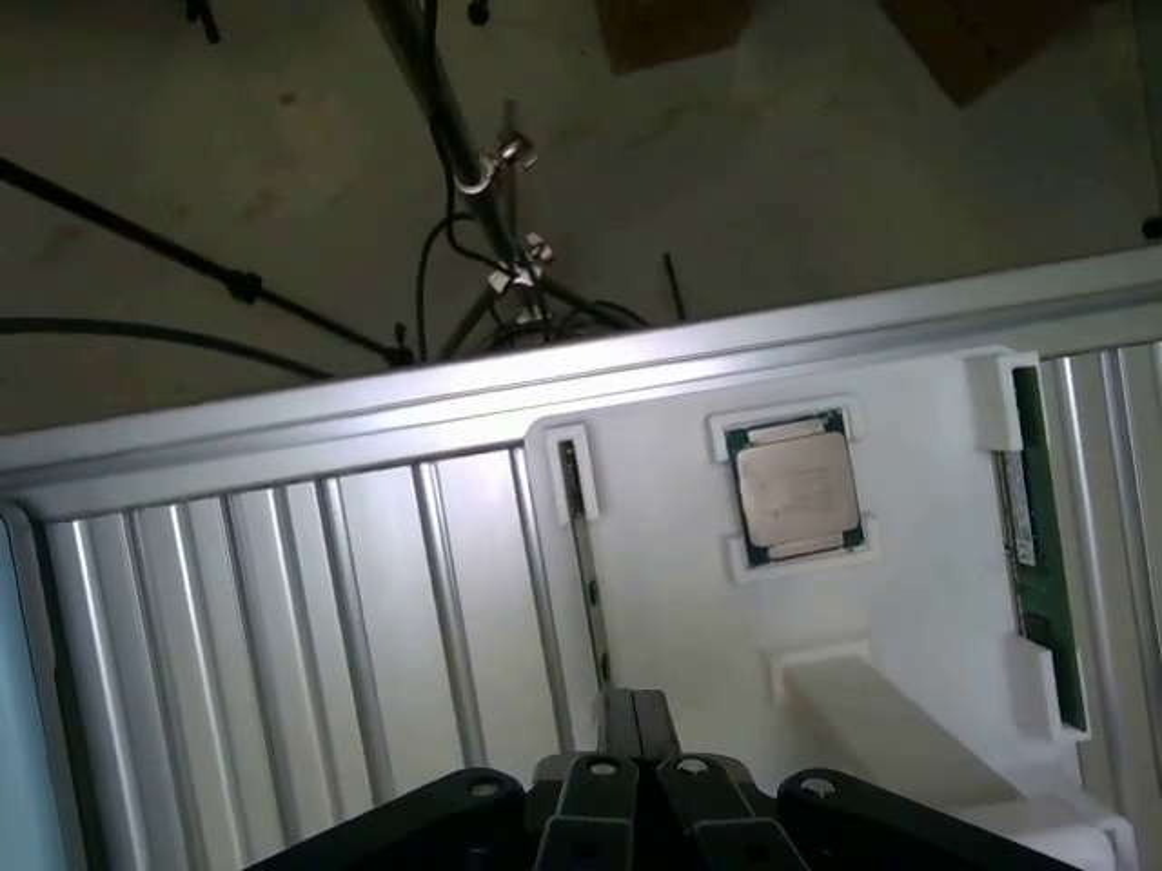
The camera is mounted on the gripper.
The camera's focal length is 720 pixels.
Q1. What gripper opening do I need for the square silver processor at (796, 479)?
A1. 4.2 centimeters

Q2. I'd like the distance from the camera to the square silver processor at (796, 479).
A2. 26.3 centimeters

